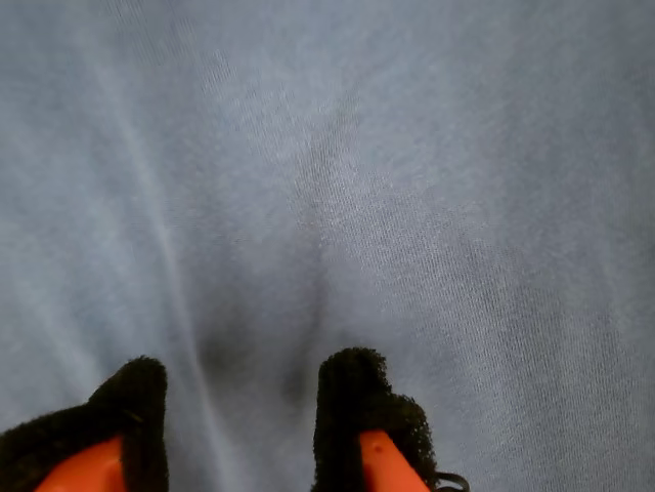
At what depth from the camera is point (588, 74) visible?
0.105 m

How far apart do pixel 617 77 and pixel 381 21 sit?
7.5 cm

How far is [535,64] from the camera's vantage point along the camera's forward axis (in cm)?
10.6

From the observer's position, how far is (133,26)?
0.370 ft

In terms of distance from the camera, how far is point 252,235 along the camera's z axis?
0.125 metres

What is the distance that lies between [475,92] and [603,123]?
41 millimetres

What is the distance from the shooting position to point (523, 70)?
0.107 meters

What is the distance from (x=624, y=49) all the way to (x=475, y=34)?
0.046 metres

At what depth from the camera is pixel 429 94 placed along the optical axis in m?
0.111

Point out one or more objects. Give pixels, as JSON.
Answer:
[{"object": "mid-chest cloth", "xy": [357, 155]}]

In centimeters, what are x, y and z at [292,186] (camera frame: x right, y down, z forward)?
(-0.2, -2.1, 12.0)

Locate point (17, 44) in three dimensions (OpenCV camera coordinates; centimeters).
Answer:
(-9.5, -6.8, 11.6)

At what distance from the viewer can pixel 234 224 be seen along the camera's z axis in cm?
12.5

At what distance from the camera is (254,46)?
0.365 feet

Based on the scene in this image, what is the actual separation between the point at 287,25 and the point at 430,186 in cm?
6.9
